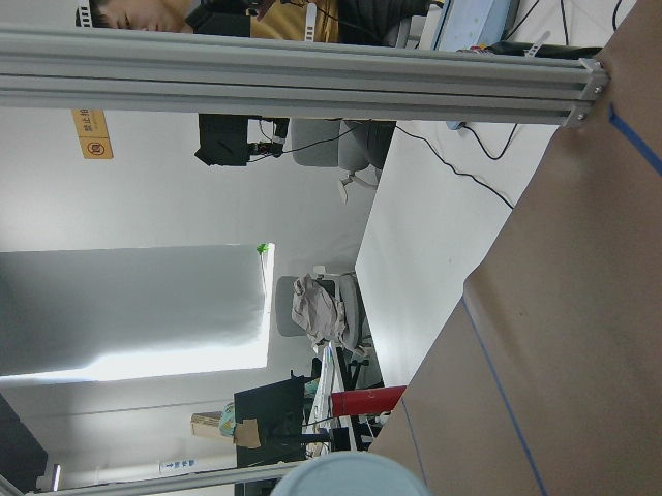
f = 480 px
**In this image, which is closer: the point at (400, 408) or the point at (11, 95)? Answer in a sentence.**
The point at (11, 95) is closer to the camera.

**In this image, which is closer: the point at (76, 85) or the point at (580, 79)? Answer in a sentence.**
The point at (76, 85) is closer to the camera.

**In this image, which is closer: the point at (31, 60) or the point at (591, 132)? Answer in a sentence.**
The point at (31, 60) is closer to the camera.

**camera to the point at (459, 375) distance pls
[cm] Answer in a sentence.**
I'd estimate 83.7 centimetres.

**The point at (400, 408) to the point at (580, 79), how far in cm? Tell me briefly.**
85.2 centimetres

